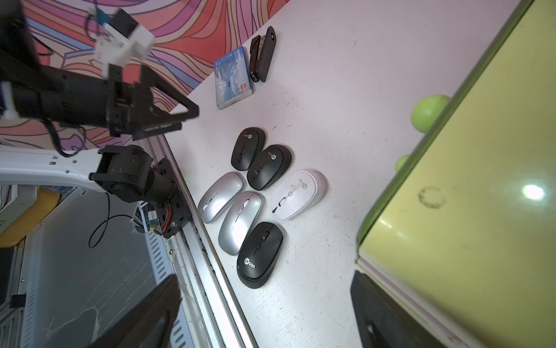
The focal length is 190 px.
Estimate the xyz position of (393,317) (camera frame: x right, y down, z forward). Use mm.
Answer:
(42, 45, 66)

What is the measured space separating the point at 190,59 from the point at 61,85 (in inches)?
18.79

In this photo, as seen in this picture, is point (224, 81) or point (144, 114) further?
point (224, 81)

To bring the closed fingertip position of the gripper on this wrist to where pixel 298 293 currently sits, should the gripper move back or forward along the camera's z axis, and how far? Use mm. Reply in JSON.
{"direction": "forward", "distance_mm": 196}

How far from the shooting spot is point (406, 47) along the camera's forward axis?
0.397m

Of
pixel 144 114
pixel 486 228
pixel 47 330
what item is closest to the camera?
pixel 486 228

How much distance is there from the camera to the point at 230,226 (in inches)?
14.06

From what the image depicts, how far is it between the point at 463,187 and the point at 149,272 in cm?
48.7

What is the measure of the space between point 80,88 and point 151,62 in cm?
42.3

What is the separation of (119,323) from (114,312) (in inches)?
18.21

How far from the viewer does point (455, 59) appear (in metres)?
0.350

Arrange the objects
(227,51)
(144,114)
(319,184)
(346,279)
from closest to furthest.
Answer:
(144,114)
(346,279)
(319,184)
(227,51)

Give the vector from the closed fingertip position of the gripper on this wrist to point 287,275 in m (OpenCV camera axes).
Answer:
(0.028, 0.097, 0.211)

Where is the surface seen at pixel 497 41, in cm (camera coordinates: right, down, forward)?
(12.3, -6.6, 10.5)

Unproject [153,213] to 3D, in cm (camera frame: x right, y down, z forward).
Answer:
(-25.8, 8.2, 43.9)

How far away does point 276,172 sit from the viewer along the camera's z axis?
36.7cm

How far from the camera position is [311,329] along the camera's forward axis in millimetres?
268

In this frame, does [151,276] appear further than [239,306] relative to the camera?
Yes

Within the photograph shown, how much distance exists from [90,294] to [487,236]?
0.635m

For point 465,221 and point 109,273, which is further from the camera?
point 109,273

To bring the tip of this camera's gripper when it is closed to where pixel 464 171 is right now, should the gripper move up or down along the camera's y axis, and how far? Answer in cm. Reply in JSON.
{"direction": "up", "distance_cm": 5.2}

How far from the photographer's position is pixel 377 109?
365mm

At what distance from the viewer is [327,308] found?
0.271 metres

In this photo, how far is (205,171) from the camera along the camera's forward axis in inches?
17.92

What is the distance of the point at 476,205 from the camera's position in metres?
0.083

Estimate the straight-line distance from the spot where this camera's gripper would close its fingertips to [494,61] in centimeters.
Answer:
15.5

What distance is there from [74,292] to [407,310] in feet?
2.125
